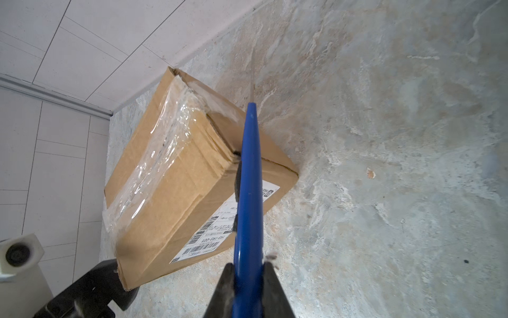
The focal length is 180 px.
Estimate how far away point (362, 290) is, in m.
0.200
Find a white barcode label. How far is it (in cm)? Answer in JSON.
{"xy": [212, 233], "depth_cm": 20.5}
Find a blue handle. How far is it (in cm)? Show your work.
Pixel: (249, 230)
Edge pixels: (237, 210), (262, 210)
Size in pixels = 262 - 237 = 25 px
Physical size ~ 1.3 cm
Distance from the camera = focal length * physical size / size in pixels = 180 * 1.3 / 25 = 9.4 cm
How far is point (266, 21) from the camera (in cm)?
31.7
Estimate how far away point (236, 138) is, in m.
0.135
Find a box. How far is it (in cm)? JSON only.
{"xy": [170, 212], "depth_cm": 15.4}
